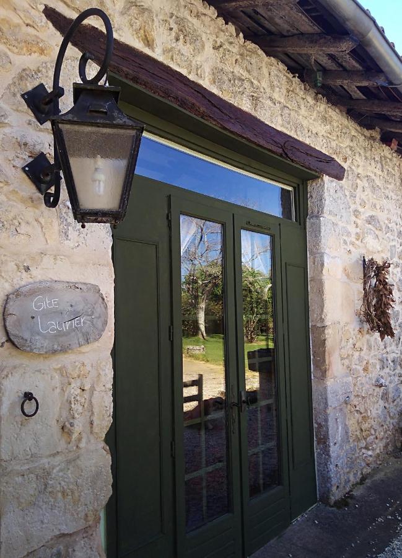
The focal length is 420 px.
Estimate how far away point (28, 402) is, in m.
1.613
